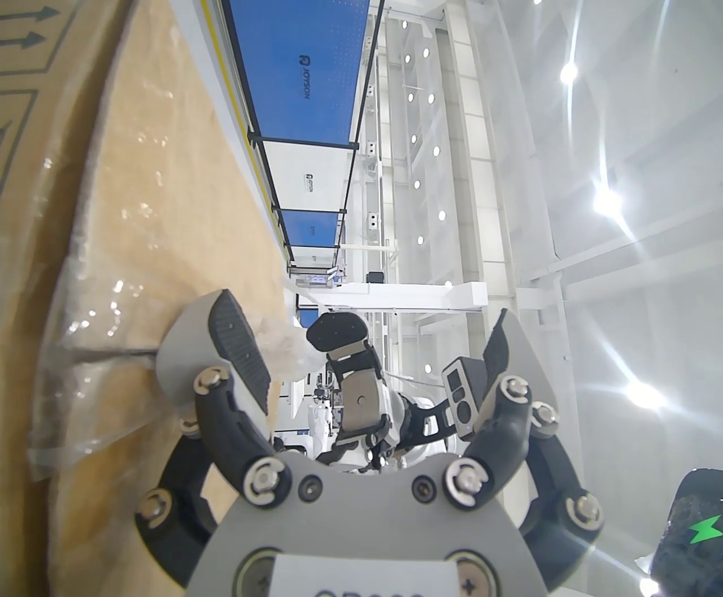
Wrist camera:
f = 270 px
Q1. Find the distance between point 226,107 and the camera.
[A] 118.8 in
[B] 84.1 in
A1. [B] 84.1 in

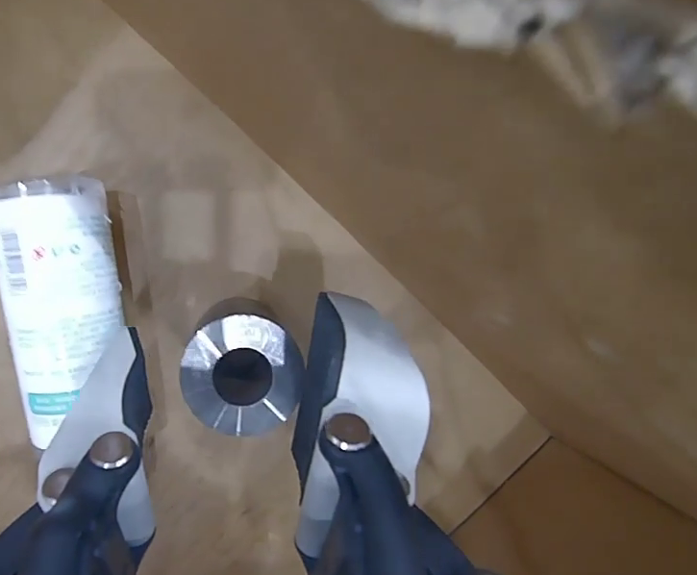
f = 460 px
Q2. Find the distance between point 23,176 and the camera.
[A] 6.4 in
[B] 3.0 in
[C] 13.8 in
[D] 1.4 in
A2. [A] 6.4 in

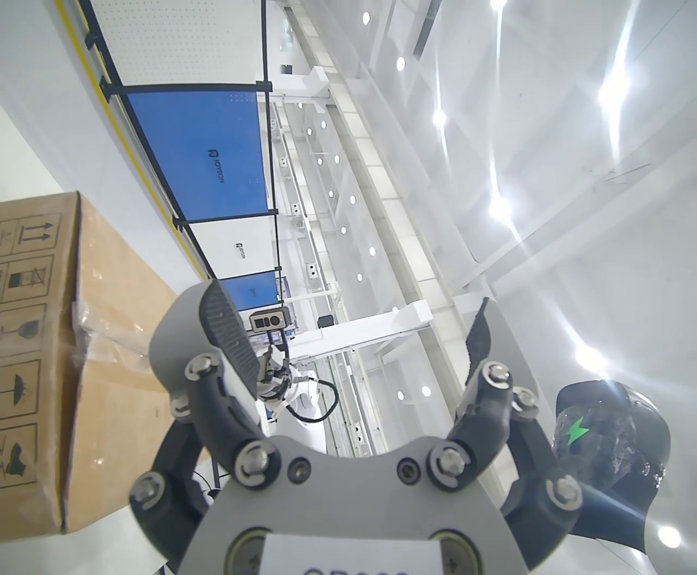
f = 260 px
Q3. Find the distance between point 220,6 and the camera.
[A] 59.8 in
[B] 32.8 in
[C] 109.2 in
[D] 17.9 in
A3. [A] 59.8 in

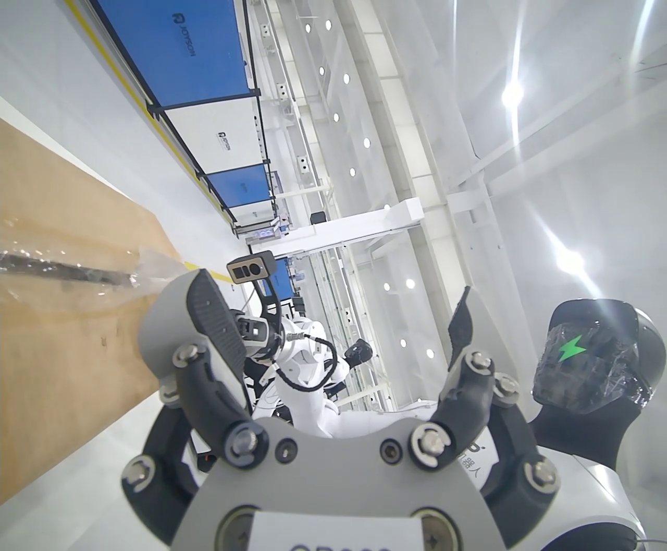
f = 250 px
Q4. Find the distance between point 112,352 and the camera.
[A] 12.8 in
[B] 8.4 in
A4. [B] 8.4 in

